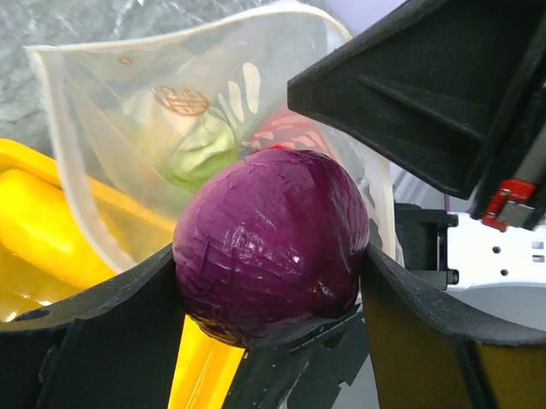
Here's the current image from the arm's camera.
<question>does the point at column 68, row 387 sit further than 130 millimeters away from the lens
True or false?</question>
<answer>False.</answer>
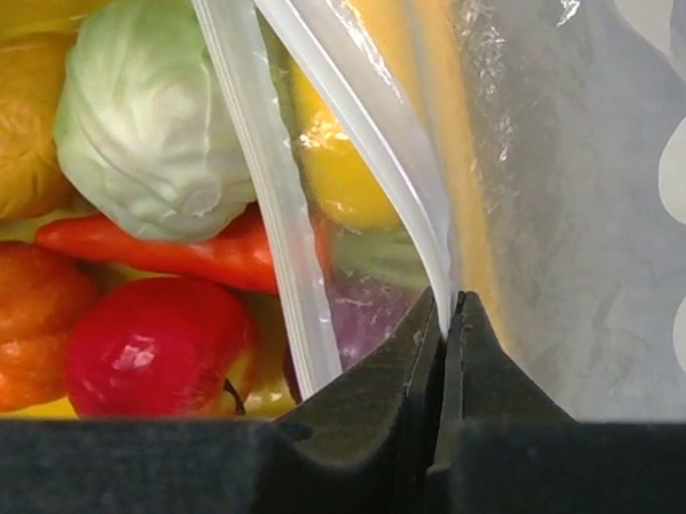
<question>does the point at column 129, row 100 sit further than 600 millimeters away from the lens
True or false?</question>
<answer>False.</answer>
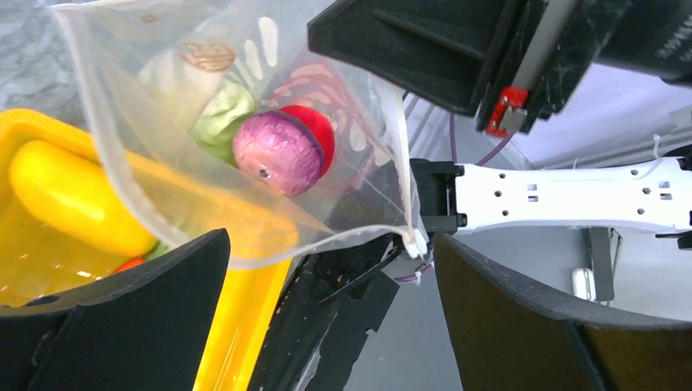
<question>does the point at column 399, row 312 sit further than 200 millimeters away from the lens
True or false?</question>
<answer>True.</answer>
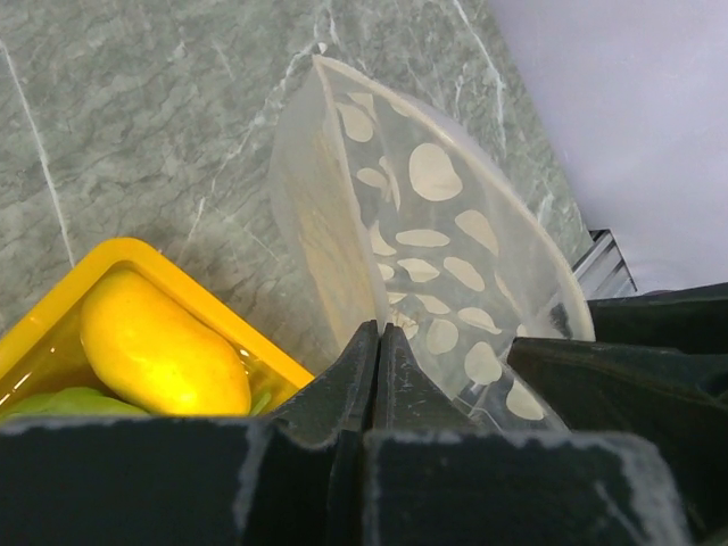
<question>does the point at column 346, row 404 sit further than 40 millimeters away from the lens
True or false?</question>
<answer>True.</answer>
